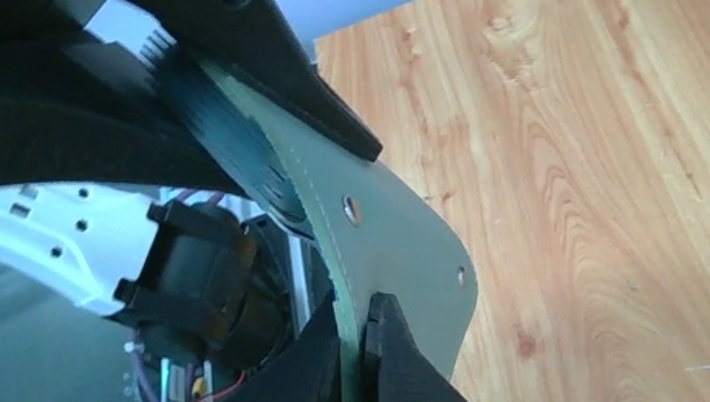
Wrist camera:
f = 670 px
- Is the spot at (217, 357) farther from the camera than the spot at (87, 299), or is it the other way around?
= spot at (217, 357)
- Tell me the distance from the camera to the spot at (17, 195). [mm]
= 347
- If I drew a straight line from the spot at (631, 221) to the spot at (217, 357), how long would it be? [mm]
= 293
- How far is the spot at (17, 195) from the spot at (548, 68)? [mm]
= 380
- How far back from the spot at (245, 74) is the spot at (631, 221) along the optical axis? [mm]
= 289
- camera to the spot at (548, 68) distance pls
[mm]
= 519
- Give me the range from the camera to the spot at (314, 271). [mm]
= 520
